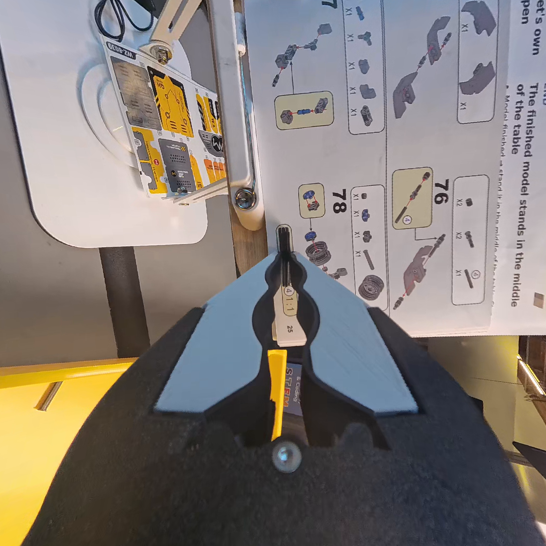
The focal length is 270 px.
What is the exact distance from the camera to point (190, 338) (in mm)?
84

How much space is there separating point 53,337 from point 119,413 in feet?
0.64

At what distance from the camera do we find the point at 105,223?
24.2cm

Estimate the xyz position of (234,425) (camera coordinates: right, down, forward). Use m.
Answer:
(-0.010, 0.039, 0.069)

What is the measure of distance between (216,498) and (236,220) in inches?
5.39

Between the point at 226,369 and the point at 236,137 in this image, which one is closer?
the point at 226,369

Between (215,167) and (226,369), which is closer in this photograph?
(226,369)

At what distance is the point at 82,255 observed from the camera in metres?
0.23

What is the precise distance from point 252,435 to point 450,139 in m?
0.30

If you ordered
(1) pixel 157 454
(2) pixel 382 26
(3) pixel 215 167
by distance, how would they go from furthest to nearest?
(3) pixel 215 167 > (2) pixel 382 26 > (1) pixel 157 454

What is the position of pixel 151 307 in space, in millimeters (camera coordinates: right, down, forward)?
(-121, 35, 280)

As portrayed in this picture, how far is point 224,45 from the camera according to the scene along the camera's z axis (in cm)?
13.2

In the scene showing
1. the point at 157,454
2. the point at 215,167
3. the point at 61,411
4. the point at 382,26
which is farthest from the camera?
the point at 215,167

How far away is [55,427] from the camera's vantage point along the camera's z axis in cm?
20.5

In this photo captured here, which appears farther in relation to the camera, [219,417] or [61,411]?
[61,411]

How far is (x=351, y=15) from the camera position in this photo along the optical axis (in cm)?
13.4

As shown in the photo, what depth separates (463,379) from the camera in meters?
3.22

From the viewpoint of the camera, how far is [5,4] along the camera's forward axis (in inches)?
7.63

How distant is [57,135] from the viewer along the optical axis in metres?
0.21

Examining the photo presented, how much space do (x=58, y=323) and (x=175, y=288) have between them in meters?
0.11

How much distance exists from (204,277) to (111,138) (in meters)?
0.17

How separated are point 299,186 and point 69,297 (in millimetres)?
199

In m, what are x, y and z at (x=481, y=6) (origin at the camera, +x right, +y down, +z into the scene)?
(0.102, -0.130, 0.130)
